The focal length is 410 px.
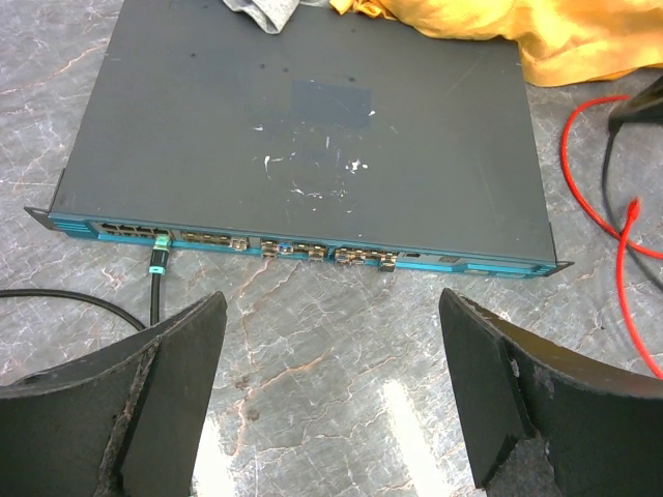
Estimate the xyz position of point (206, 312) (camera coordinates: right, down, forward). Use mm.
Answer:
(-41, 19, 127)

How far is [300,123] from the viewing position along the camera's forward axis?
0.389m

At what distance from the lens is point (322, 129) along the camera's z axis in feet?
1.277

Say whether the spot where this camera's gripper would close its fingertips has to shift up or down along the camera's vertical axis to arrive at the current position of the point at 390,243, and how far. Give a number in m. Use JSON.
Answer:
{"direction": "up", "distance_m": 0.024}

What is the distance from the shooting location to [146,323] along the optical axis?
1.117ft

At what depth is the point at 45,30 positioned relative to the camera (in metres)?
0.434

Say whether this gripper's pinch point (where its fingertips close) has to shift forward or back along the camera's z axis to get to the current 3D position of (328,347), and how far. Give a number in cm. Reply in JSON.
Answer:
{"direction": "forward", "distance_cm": 20.7}

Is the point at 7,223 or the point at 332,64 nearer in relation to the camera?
the point at 7,223

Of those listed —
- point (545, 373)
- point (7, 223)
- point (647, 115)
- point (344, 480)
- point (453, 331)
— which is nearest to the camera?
point (545, 373)

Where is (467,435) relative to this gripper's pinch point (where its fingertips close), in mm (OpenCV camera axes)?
(40, 36, -31)

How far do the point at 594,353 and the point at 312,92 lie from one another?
0.379 meters

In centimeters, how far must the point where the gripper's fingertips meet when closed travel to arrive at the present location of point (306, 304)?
22.2

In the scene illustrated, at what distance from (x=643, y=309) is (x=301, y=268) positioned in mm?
359

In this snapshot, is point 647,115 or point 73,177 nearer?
point 73,177

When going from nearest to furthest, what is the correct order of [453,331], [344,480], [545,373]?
[545,373] < [453,331] < [344,480]

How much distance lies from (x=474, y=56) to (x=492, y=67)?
0.078ft

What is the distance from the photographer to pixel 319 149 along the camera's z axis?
38.1 centimetres

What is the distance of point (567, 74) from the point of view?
1.670 ft

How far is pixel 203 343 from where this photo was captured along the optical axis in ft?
0.405

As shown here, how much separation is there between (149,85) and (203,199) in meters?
0.133

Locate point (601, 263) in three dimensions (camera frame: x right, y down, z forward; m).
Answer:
(0.285, 0.014, 0.433)

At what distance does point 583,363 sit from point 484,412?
0.105 feet

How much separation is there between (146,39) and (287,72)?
0.141 meters

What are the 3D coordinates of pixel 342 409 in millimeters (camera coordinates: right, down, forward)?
(4, 134, 339)

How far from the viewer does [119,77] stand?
376 millimetres

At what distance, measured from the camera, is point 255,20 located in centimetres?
42.7
